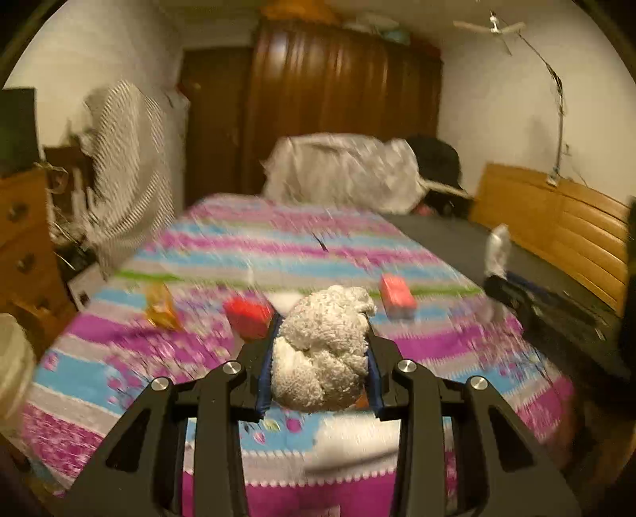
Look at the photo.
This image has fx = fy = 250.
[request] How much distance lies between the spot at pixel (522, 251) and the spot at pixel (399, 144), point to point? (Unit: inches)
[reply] 52.3 inches
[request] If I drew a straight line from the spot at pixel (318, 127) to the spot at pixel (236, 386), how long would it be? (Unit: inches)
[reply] 91.5 inches
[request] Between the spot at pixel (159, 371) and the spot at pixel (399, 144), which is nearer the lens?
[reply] The spot at pixel (159, 371)
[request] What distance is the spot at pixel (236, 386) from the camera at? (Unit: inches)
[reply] 2.9 inches
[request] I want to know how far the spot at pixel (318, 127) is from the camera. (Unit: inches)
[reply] 78.4 inches
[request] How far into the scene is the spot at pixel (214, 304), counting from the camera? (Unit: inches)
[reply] 16.9 inches
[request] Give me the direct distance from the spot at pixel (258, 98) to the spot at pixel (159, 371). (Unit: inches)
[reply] 88.8 inches
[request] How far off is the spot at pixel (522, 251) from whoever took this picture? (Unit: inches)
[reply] 45.6 inches
